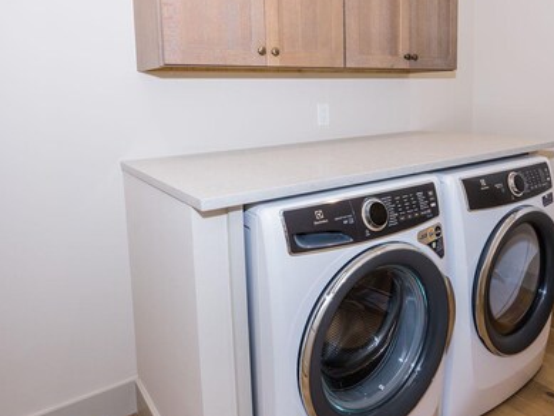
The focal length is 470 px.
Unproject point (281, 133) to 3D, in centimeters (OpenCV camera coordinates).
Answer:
(2, -32, 199)

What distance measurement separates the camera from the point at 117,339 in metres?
1.79

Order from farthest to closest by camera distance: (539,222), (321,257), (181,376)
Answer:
(539,222) > (181,376) > (321,257)

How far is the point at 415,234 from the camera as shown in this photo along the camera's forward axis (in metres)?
1.28

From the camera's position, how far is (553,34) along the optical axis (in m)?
2.15

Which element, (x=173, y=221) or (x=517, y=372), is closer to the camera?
(x=173, y=221)

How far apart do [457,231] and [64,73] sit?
1.33 metres

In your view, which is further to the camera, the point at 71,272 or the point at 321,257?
the point at 71,272

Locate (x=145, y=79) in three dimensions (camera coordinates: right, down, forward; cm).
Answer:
(-46, -46, 166)

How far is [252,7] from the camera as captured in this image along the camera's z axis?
58.0 inches

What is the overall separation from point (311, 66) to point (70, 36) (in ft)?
2.57

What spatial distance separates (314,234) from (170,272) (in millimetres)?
427

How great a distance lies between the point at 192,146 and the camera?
1793mm

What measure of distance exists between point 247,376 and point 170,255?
1.21 feet

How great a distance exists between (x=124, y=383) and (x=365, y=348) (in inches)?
36.8

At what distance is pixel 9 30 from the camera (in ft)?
4.73

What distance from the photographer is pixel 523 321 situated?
5.56 ft

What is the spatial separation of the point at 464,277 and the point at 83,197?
1.27m

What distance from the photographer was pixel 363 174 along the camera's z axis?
1.26m

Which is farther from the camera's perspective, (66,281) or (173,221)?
(66,281)

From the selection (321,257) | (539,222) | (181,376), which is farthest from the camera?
(539,222)

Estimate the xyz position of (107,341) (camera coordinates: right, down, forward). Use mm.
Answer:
(-596, 468, 1776)

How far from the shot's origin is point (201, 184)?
1.19 meters
